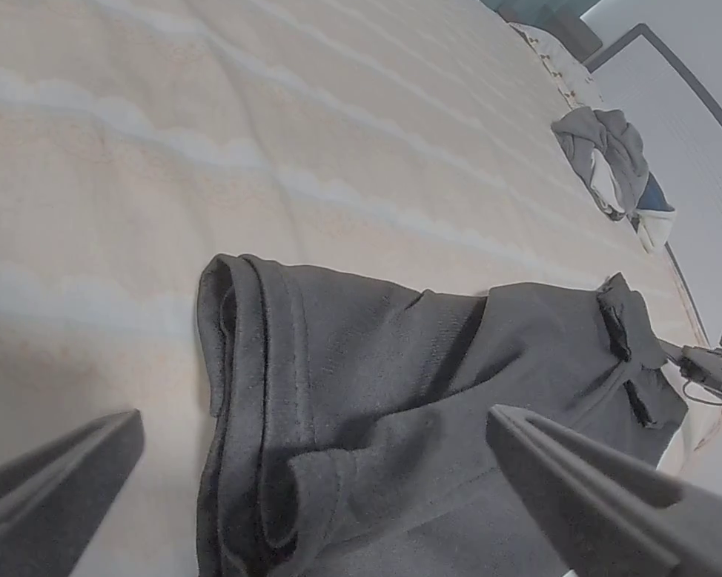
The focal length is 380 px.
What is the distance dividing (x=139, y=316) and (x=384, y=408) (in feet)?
0.316

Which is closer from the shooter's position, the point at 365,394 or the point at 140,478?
the point at 140,478

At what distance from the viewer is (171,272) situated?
0.121 metres

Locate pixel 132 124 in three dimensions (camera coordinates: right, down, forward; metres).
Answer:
(-0.090, -0.064, 0.126)

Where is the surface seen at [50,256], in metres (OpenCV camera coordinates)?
(-0.094, -0.007, 0.094)

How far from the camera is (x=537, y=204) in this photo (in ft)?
1.322

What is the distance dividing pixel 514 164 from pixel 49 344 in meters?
0.441

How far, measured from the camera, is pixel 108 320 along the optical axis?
4.00 inches

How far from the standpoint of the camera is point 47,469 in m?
0.058

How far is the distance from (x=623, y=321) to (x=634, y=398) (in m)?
0.079

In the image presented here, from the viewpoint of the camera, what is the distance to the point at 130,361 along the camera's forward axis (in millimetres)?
102

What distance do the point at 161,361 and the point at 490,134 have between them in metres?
0.401

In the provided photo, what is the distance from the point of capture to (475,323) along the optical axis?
0.681 ft

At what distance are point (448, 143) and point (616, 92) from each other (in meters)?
1.627

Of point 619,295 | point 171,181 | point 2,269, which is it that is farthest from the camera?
point 619,295

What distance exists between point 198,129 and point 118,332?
9.5 centimetres

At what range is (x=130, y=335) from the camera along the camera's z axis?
10.5cm

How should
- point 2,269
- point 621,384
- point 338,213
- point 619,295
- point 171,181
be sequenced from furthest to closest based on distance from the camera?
point 619,295, point 621,384, point 338,213, point 171,181, point 2,269

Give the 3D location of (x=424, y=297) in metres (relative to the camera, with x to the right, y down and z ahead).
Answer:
(0.031, 0.005, 0.187)

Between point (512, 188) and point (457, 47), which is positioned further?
point (457, 47)

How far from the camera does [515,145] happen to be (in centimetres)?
44.7

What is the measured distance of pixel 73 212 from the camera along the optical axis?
4.02 inches
